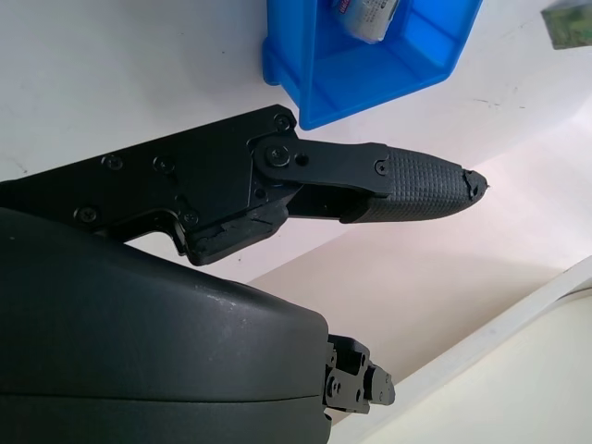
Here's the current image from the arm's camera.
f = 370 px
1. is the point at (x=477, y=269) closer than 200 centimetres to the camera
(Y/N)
Y
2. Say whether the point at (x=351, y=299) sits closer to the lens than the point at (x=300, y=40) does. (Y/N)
N
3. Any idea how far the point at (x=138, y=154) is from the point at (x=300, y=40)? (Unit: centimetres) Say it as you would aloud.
nineteen centimetres
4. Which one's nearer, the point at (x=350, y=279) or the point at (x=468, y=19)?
the point at (x=468, y=19)
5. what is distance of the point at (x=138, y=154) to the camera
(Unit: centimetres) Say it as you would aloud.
seven centimetres
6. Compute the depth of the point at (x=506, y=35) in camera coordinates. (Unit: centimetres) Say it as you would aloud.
forty-five centimetres
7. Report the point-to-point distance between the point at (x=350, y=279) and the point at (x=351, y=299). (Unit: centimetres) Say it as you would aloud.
five centimetres
